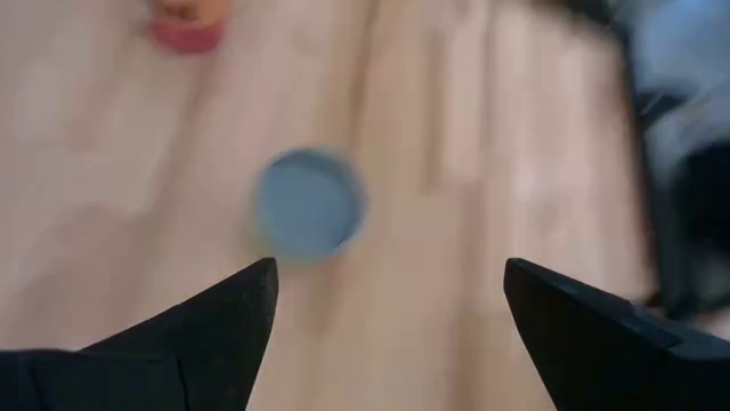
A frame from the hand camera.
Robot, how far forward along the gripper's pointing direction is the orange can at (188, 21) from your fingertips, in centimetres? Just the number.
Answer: 19.8
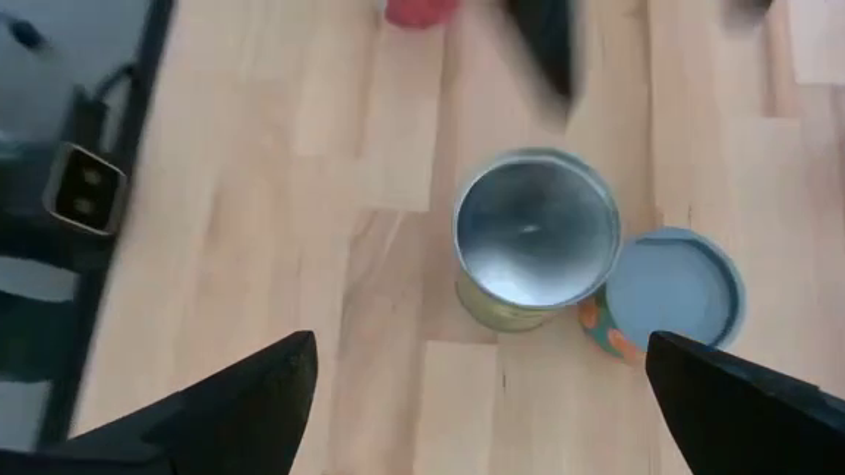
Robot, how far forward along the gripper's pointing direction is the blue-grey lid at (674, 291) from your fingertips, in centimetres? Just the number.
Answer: 11.4
